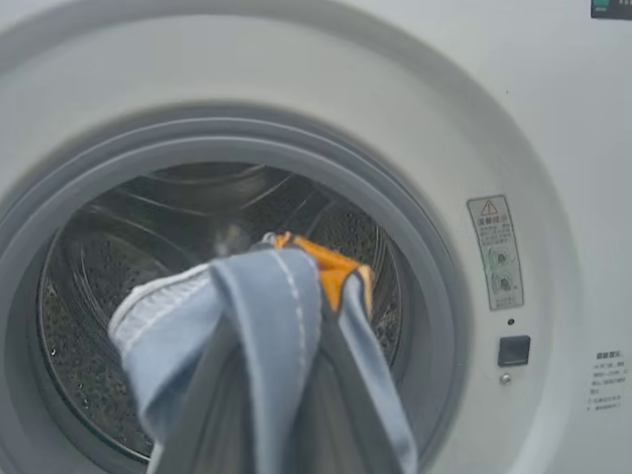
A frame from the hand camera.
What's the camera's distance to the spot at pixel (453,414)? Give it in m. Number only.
0.321
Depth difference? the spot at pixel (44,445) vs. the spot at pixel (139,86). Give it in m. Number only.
0.068
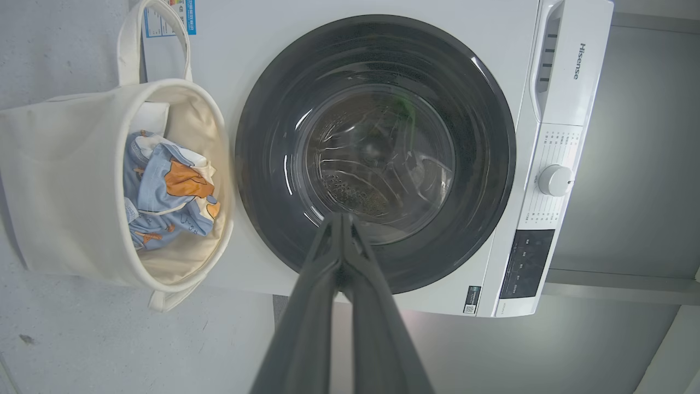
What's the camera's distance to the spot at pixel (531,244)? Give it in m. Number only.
0.520
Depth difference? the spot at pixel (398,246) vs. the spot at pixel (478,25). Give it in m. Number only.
0.104
